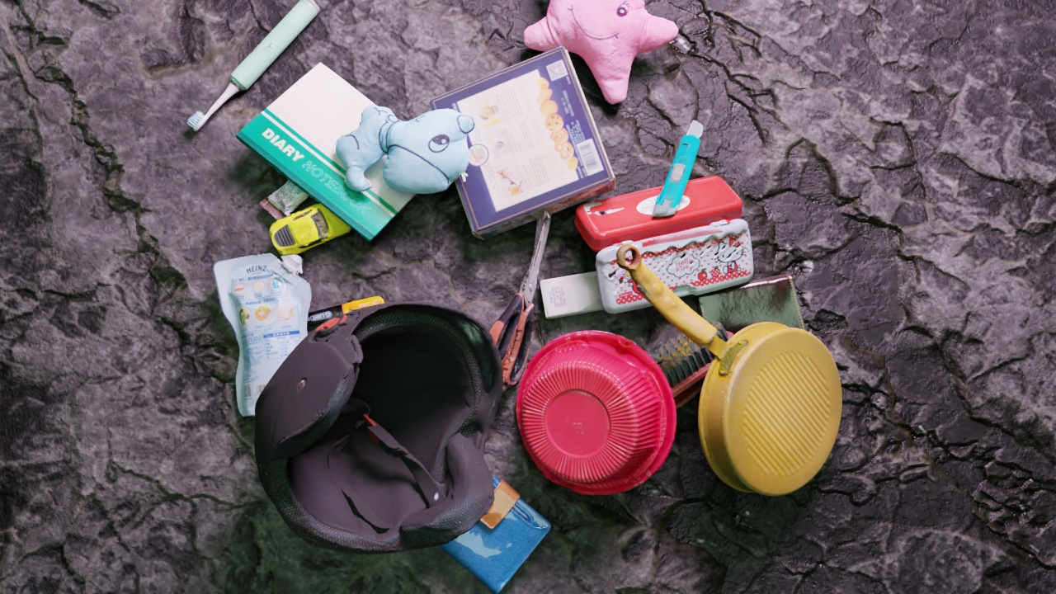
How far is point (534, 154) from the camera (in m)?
0.902
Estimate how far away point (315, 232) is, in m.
0.898
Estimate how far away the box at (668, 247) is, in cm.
90.8
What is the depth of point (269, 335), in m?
0.876
